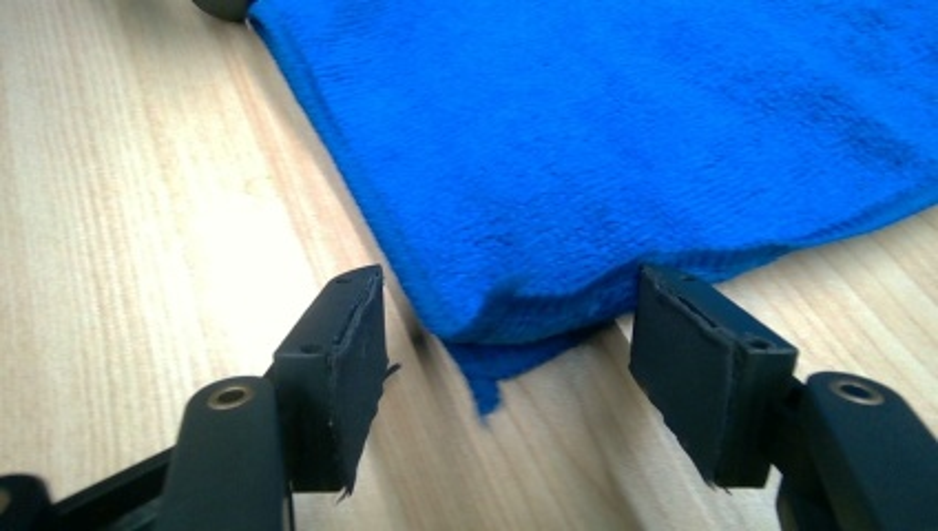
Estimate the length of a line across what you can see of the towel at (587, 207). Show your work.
Actual size: about 13.8 cm
Endpoints: (361, 207), (921, 207)
Apparent size = 921 - 361 = 560 px
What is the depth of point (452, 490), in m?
0.10
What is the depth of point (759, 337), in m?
0.07
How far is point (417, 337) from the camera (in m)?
0.10
